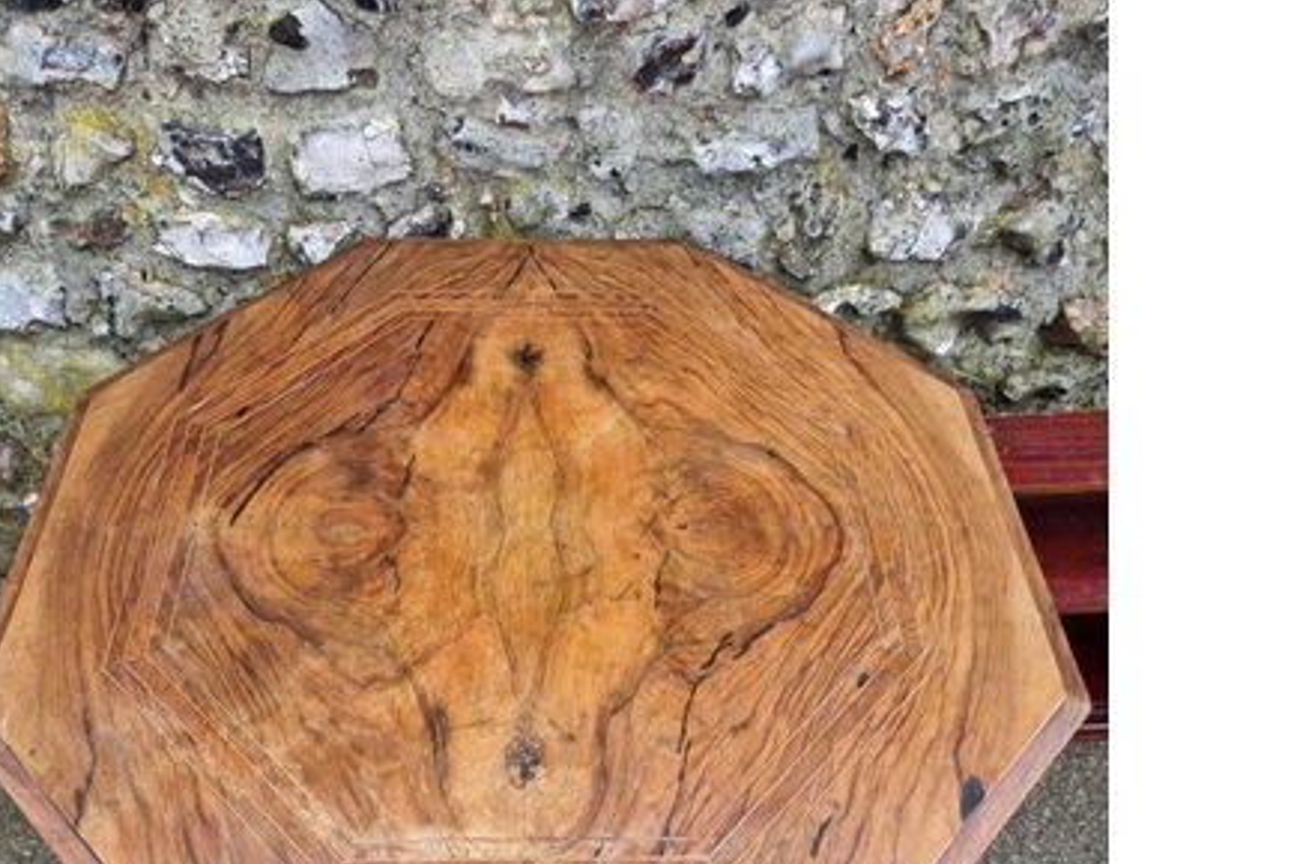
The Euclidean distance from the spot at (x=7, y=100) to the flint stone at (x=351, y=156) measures 0.32 m.
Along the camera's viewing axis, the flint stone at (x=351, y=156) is 1.99 m out.
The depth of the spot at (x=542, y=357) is 1.83 m.
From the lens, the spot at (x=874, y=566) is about 1.70 m away.
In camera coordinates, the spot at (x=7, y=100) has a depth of 1.93 m.
